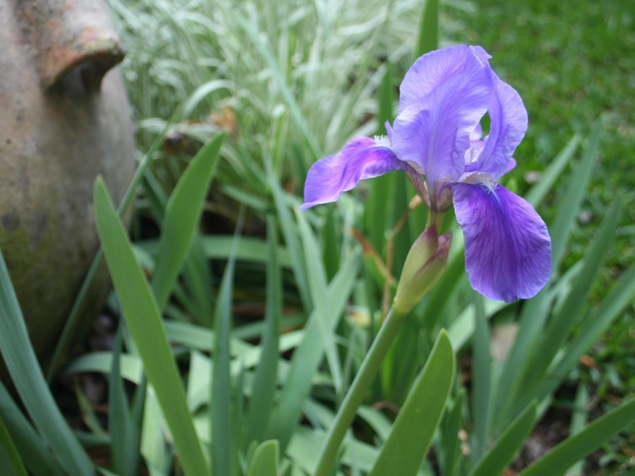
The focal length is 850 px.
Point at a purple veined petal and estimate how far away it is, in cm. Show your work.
Position in the image: (442, 110)
Endpoints: (430, 189), (462, 46)
Size in the image = √((462 - 430)² + (189 - 46)²) = 147 px
Physical size ≈ 5.2 cm
Distance from the camera = focal length × physical size / size in the image = 850 × 5.2 / 147 = 30.1 cm
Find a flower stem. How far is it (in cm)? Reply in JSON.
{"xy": [351, 406], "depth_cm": 33.9}
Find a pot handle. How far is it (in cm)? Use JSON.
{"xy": [66, 31], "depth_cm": 47.3}
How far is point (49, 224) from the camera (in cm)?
47.8
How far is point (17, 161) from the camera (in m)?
0.46
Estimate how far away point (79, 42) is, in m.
0.47
